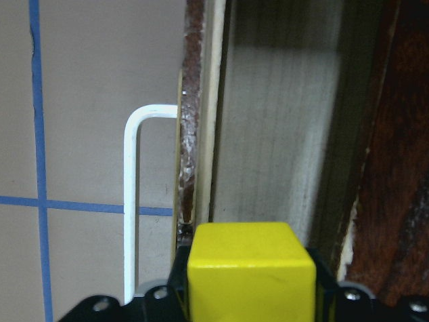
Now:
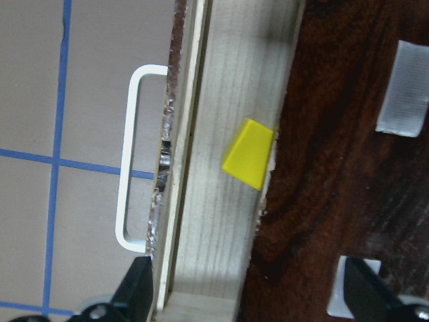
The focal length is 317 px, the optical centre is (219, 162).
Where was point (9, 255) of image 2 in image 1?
[1, 311]
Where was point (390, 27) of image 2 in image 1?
out of view
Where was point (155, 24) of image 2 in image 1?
[148, 27]
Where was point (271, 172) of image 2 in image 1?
[346, 266]
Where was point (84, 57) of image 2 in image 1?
[62, 76]
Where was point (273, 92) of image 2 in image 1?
[321, 120]
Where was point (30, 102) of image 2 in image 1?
[2, 135]
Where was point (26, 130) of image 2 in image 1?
[1, 170]
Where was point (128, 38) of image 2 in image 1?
[115, 47]
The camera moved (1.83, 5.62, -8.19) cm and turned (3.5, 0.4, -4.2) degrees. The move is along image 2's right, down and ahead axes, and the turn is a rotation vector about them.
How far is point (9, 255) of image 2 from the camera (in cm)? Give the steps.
In image 1: (1, 311)
Lens distortion: small
With the camera's turn undone = (1, 311) rotated by (-3.5, -0.4, 4.2) degrees = (-20, 319)
Shift in y = 319 - 255 = 64 px
Pixels from centre = 319 - 162 = 157 px
Depth = (focal length * move down - pixels from centre * move ahead) / shift = (317 * 5.62 - 157 * (-8.19)) / 64 = (1781.54 - (-1285.83)) / 64 = 3067.37 / 64 = 47.9 cm
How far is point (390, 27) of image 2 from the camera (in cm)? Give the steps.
In image 1: out of view, so can't triangulate
Estimated depth ~ 21.2 cm
